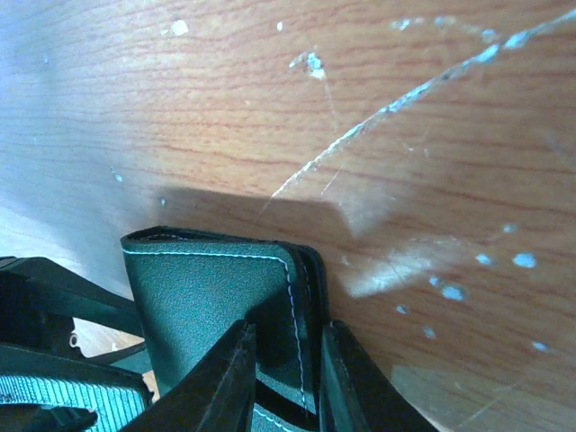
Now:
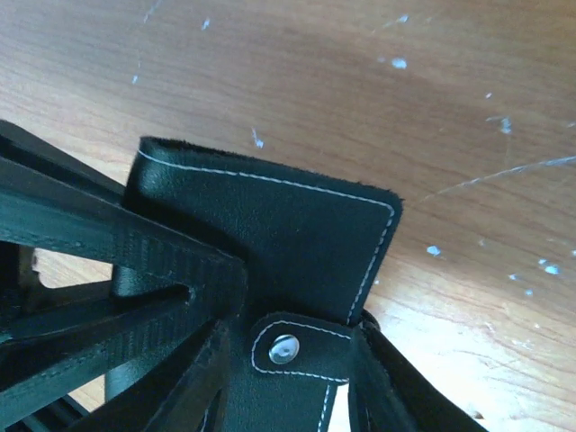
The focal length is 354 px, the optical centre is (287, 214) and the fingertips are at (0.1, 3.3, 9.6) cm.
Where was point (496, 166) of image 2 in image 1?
[325, 138]
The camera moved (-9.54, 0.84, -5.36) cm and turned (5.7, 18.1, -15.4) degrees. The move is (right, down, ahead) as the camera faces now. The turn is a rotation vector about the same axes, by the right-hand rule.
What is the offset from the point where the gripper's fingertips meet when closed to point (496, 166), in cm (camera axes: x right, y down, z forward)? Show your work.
Match in image 1: (325, 138)
Lens distortion: small
Corrected for the turn = (325, 138) rotated by (-5.7, -18.1, 15.4) degrees = (228, 171)
Shift in x = 228 - 496 = -268 px
Pixels from centre = 228 - 287 = -59 px
Depth = (focal length * move right - pixels from centre * move ahead) / shift = (354 * (-9.54) - (-59) * (-5.36)) / (-268) = (-3377.16 - 316.24) / (-268) = -3693.4 / (-268) = 13.8 cm
Right of the camera = (x - centre x) * depth / focal length = (496 - 287) * 13.8 / 354 = 8.1 cm
Down from the camera = (y - centre y) * depth / focal length = (166 - 214) * 13.8 / 354 = -1.9 cm
From the fingertips = (right, down, depth) - fingertips = (8.1, -1.9, 13.8) - (0.1, 3.3, 9.6) = (8.0, -5.2, 4.2) cm
Between the fingers? no
